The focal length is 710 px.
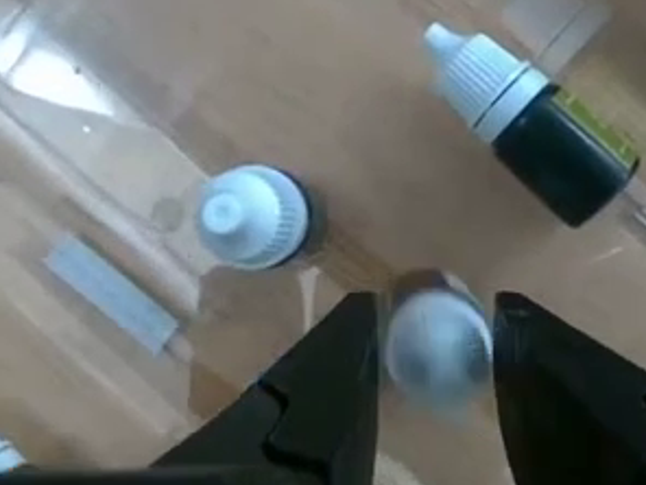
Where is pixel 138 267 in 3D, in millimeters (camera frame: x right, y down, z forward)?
(-40, 5, 160)

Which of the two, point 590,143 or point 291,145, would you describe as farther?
point 291,145

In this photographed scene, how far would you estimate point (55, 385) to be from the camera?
163mm

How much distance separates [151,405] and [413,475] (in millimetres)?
59

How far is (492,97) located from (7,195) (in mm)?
110

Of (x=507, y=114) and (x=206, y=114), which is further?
(x=206, y=114)

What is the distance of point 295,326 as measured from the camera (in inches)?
6.09

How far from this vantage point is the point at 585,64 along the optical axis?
0.145 metres

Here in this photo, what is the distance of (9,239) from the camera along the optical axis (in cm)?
16.4

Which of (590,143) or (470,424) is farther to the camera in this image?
(470,424)

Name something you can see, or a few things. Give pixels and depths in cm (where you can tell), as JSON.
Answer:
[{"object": "white cap", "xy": [481, 79], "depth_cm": 13.3}, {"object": "small bottle", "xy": [433, 341]}]

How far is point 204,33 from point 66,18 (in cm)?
3.2

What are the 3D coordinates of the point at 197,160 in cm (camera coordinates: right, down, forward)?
(-2.7, -1.8, 15.8)

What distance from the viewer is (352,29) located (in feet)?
0.499

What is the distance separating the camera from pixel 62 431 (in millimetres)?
163

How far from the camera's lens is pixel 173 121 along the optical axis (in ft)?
0.519

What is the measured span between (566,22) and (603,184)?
0.131ft

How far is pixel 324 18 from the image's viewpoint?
0.502ft
